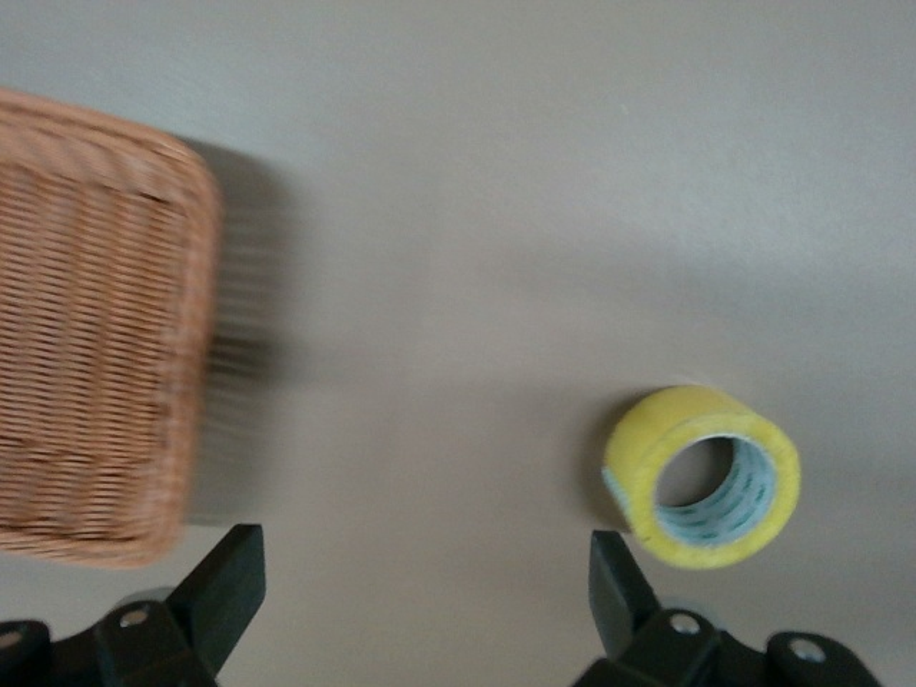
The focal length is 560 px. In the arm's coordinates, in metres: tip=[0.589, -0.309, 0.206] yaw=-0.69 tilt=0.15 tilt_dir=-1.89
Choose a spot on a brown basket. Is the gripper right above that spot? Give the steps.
Brown basket: pixel (86, 345)
Spot straight below the gripper: (429, 376)
Gap right in the picture ~ -0.210 m
Gap up in the picture ~ 0.030 m
Picture right, in the arm's axes = (cos(yaw), sin(yaw)) = (cos(-0.69), sin(-0.69)) = (0.771, -0.637)
Picture up, in the arm's axes = (-sin(yaw), cos(yaw)) = (0.637, 0.771)
Move = gap right * picture right + gap up * picture up = -0.210 * (0.771, -0.637) + 0.030 * (0.637, 0.771) = (-0.143, 0.157) m
Target = tip + move = (0.589, -0.309) + (-0.143, 0.157) = (0.446, -0.152) m
Distance to move = sqrt((-0.143)**2 + 0.157**2) = 0.212 m
Lined up (within 0.02 m)? 0.212 >= 0.02, so no
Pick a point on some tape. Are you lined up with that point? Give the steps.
Tape: pixel (702, 477)
Spot straight below the gripper: (429, 376)
Gap right in the picture ~ 0.192 m
Gap up in the picture ~ -0.084 m
Picture right, in the arm's axes = (cos(yaw), sin(yaw)) = (cos(-0.69), sin(-0.69)) = (0.771, -0.637)
Picture up, in the arm's axes = (-sin(yaw), cos(yaw)) = (0.637, 0.771)
Move = gap right * picture right + gap up * picture up = 0.192 * (0.771, -0.637) + (-0.084) * (0.637, 0.771) = (0.095, -0.187) m
Target = tip + move = (0.589, -0.309) + (0.095, -0.187) = (0.684, -0.496) m
Distance to move = sqrt(0.095**2 + (-0.187)**2) = 0.210 m
Lined up (within 0.02 m)? 0.210 >= 0.02, so no
